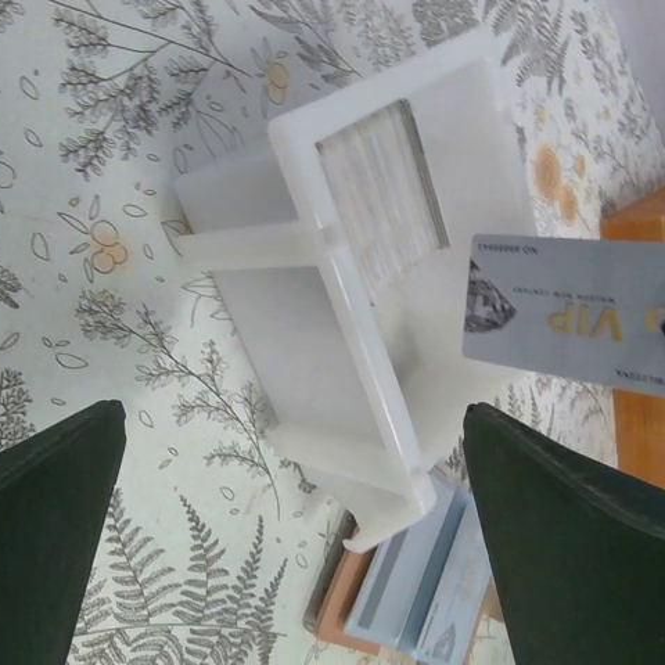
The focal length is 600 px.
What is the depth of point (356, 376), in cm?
19.6
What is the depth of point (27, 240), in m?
0.188
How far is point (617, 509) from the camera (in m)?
0.082
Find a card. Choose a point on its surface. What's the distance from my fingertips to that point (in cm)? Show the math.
Where the fingertips would meet: pixel (295, 414), depth ≈ 14.9 cm
Card: pixel (571, 301), depth ≈ 22.4 cm
Ahead = object depth - fingertip depth = 22.4 - 14.9 = 7.5 cm
Right of the fingertips ≈ 10.3 cm
Down from the fingertips ≈ -3.3 cm
Straight-line distance = sqrt(ahead^2 + right^2 + down^2) = sqrt(7.5^2 + 10.3^2 + (-3.3)^2) = 13.2 cm
